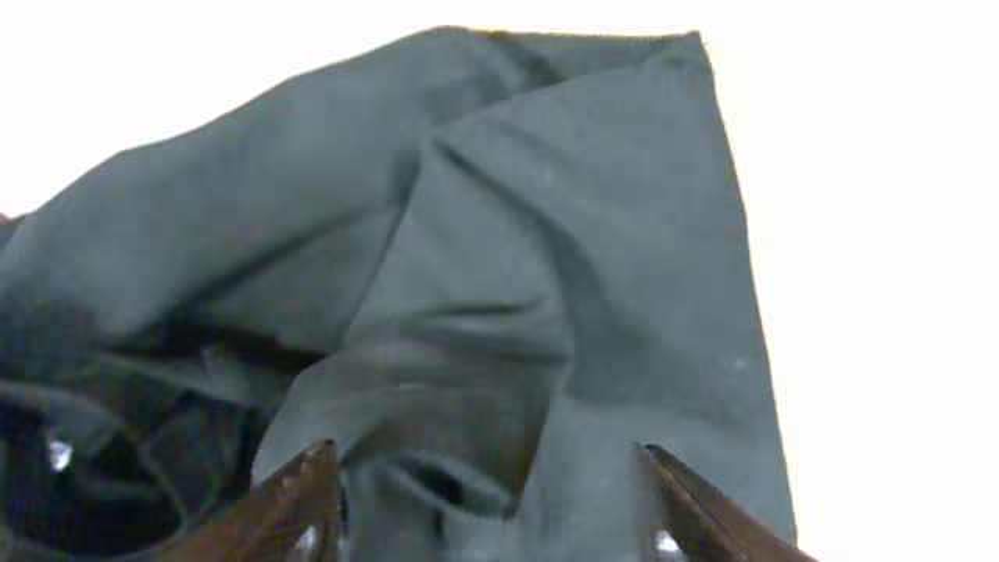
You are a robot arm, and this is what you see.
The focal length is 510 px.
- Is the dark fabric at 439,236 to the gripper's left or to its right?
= left
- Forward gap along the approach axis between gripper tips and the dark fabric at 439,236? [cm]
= 8.8
